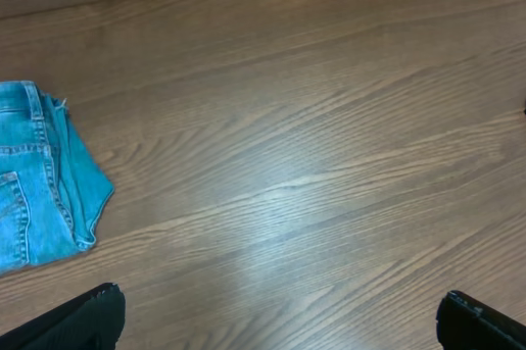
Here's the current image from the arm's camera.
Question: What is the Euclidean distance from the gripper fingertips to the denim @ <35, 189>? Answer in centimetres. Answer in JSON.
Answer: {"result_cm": 43.5}

